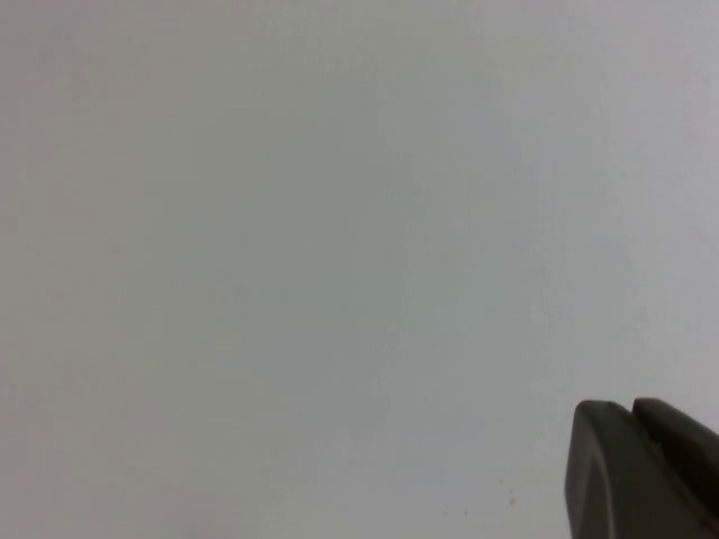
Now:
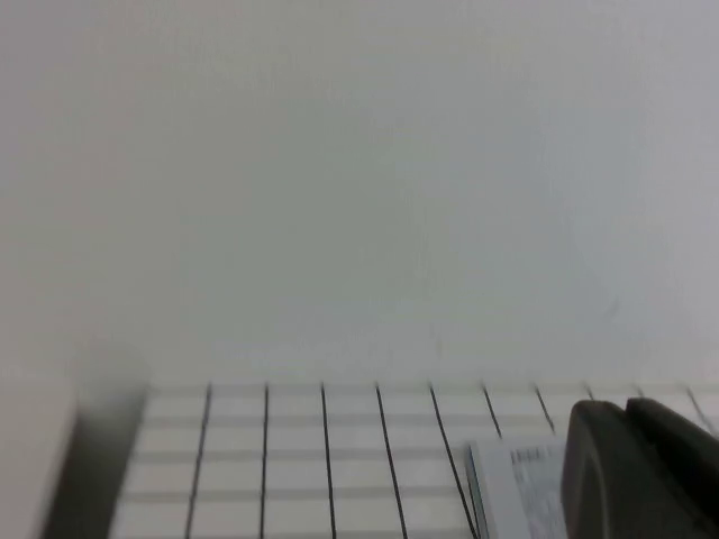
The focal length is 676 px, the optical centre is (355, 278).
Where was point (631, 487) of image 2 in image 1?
on the gripper
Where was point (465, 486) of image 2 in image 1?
out of view
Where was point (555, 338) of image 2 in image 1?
hidden
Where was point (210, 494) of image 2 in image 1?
out of view
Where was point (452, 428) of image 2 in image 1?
out of view
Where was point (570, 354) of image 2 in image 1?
hidden
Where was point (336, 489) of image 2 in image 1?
out of view
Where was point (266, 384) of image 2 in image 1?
out of view
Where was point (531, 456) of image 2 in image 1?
out of view
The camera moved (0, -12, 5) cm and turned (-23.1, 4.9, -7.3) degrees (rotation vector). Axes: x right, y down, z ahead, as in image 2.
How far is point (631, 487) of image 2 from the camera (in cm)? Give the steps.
Same point in image 1: it moves with the camera, so can't triangulate
Depth ≈ 8.2 cm
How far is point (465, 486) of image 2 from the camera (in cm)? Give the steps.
Same point in image 1: out of view, so can't triangulate
Depth ≈ 55.3 cm
